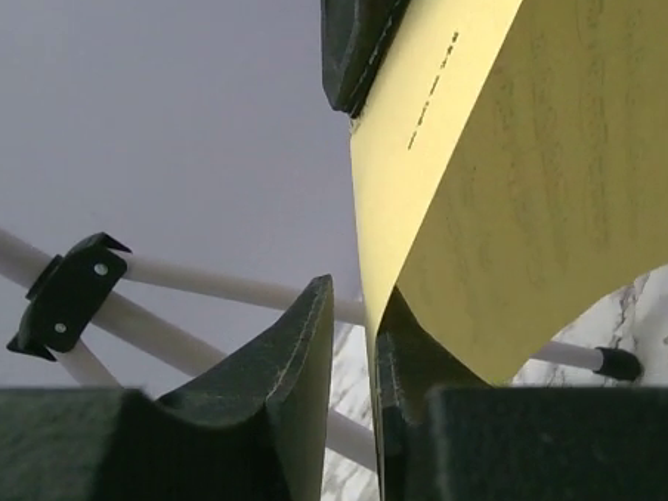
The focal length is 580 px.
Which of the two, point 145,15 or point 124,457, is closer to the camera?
point 124,457

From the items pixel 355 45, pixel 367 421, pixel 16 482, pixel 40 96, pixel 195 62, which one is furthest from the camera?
pixel 195 62

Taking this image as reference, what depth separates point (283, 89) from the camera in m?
0.722

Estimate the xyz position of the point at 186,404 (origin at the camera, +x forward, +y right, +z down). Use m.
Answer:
(0.072, -0.017, 0.018)

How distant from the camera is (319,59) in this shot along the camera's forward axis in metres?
0.734

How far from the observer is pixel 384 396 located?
7.6 centimetres

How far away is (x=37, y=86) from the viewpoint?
628mm

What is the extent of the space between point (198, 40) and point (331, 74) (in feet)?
1.884

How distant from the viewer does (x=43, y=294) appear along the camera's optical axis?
28.3cm

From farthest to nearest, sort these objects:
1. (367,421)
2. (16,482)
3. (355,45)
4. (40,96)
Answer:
(40,96) > (367,421) > (355,45) > (16,482)

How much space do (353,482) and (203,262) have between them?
0.312m

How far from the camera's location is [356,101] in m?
0.168

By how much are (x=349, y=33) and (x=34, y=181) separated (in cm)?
57.9

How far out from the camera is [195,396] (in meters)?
0.076

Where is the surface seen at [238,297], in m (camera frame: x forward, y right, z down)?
(0.301, -0.048, 0.024)

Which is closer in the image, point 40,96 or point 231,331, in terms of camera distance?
point 40,96

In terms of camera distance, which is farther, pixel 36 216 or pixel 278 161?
pixel 278 161

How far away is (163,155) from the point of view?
0.680m

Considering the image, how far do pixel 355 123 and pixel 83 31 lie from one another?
575 mm

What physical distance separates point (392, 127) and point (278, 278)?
603 mm

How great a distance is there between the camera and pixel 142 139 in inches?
26.39

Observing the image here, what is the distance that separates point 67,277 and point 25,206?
16.03 inches

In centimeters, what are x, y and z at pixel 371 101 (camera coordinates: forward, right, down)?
(16.6, 1.1, -4.3)
